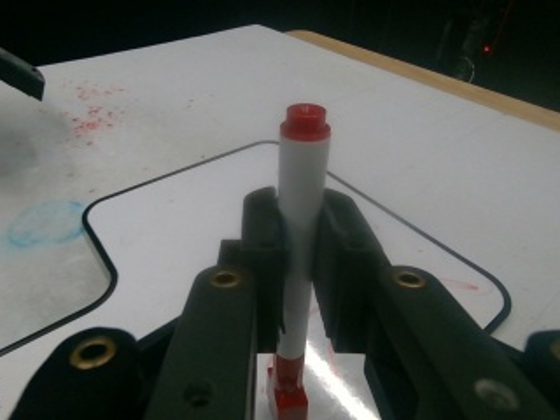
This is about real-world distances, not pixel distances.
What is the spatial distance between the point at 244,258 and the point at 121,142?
0.884ft

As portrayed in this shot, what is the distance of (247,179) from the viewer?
0.876ft

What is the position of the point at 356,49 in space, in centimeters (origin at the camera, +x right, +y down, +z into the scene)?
(11.4, -24.0, 57.4)

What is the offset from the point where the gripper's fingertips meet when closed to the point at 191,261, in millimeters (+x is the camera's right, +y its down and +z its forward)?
(-52, 22, 92)

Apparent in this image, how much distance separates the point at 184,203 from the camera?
0.24m

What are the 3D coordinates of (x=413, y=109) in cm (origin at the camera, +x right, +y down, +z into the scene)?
(13.0, -9.8, 37.7)

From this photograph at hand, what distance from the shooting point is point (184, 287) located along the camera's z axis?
191 millimetres

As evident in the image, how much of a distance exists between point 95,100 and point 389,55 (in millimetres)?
1359

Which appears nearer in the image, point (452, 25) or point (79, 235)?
point (79, 235)

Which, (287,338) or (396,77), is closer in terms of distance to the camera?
(287,338)

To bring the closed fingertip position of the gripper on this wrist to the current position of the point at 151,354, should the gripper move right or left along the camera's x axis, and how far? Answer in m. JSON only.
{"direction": "left", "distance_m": 0.026}

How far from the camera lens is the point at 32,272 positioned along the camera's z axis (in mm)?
199

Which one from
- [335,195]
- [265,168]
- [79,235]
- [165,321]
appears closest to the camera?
[335,195]

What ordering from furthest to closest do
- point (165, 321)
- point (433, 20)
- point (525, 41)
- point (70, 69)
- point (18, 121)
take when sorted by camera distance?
point (525, 41)
point (433, 20)
point (70, 69)
point (18, 121)
point (165, 321)

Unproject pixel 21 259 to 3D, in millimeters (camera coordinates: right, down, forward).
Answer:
(-145, 28, 206)

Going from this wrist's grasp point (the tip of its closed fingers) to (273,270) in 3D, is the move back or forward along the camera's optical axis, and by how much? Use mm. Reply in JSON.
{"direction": "back", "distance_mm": 36}

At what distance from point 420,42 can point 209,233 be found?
1.55 m

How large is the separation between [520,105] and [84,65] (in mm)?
505

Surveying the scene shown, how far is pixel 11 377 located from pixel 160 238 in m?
0.09

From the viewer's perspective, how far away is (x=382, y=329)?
0.233 feet

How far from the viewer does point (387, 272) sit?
73mm

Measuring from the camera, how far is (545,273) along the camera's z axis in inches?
8.51

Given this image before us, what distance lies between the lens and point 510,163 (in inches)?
12.01

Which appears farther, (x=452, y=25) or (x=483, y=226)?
(x=452, y=25)

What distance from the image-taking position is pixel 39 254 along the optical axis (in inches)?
8.24

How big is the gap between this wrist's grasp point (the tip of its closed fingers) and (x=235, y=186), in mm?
153

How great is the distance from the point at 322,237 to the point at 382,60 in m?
0.52
